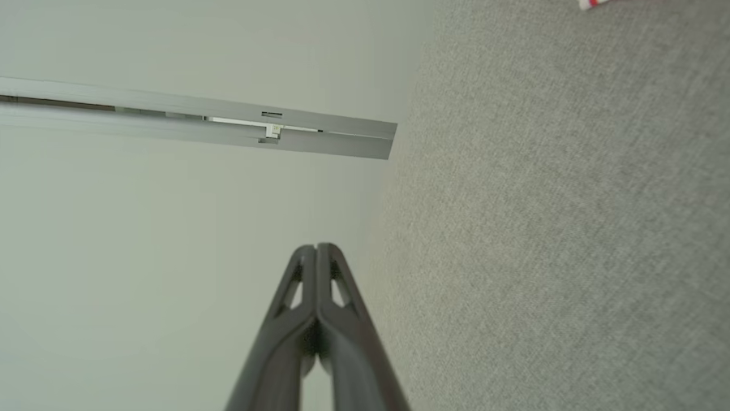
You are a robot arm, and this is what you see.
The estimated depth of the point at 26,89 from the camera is 58.2 centimeters.
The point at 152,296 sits 85.6 centimeters from the camera.
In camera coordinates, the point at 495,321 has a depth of 22.2 centimeters.
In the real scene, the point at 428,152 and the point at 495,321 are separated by 14.5 centimeters, point to point.
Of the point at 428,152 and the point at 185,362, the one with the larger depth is the point at 185,362.
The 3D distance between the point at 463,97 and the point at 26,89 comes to 70.5 centimeters.
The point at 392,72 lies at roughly 69.9 centimeters from the camera.
